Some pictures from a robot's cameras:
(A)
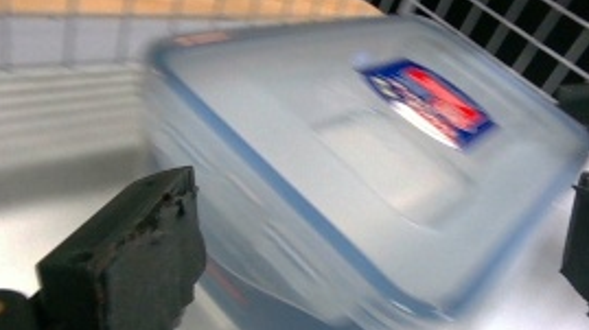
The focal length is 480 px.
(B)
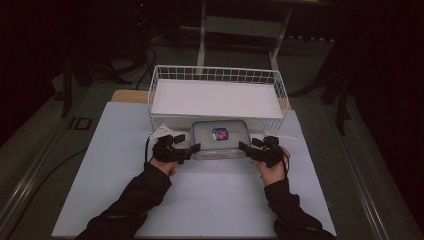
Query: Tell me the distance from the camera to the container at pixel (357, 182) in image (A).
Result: 137 mm
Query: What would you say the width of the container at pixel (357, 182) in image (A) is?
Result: 123 mm
